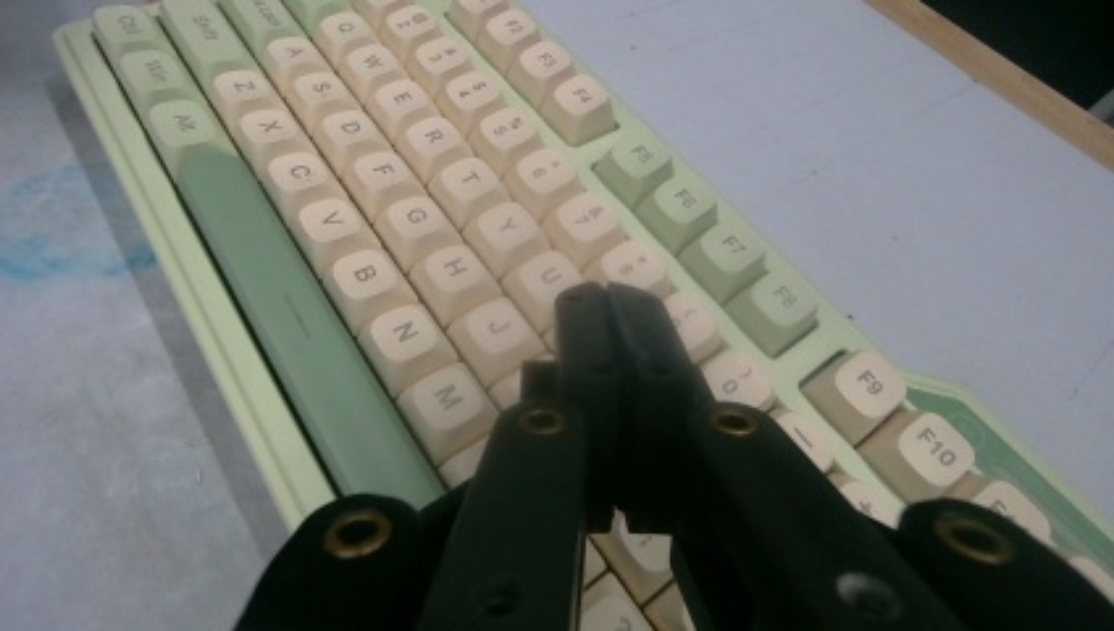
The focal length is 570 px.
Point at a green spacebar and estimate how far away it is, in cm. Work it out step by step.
Position in the image: (374, 458)
Endpoints: (266, 351), (331, 311)
Size in the image = sqrt((331 - 266)^2 + (351 - 311)^2) = 76 px
Actual size ≈ 1.6 cm
Depth = focal length * actual size / size in the image = 570 * 1.6 / 76 = 12.0 cm
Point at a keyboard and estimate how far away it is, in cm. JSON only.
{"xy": [392, 174], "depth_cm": 15.3}
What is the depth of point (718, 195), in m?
0.160
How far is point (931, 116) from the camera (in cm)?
27.5
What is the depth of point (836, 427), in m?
0.136
